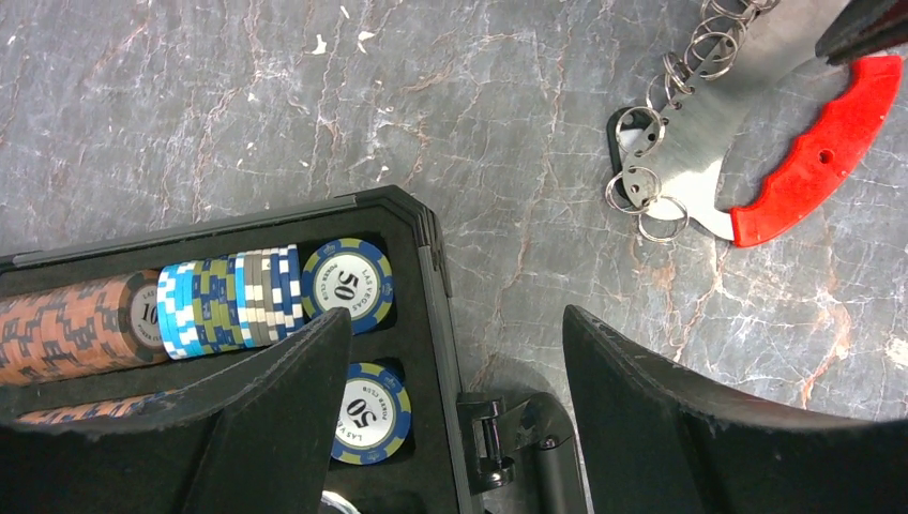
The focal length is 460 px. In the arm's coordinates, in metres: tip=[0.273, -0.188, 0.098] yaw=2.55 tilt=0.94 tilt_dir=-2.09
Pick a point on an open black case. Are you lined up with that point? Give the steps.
Open black case: at (428, 268)
Spot straight below the gripper: (475, 304)
Error right in the image: about -0.013 m
Error up in the image: about 0.016 m
Image right, in the arm's axes = (cos(yaw), sin(yaw)) = (cos(2.55), sin(2.55)) = (-0.830, 0.558)
Image up, in the arm's axes = (-sin(yaw), cos(yaw)) = (-0.558, -0.830)
Move = error right * image right + error up * image up = -0.013 * (-0.830, 0.558) + 0.016 * (-0.558, -0.830) = (0.002, -0.021) m
Goal = tip + move = (0.273, -0.188) + (0.002, -0.021) = (0.275, -0.209) m
Distance to move = sqrt(0.002^2 + (-0.021)^2) = 0.021 m
Lined up (within 0.02 m)? 0.021 >= 0.02, so no
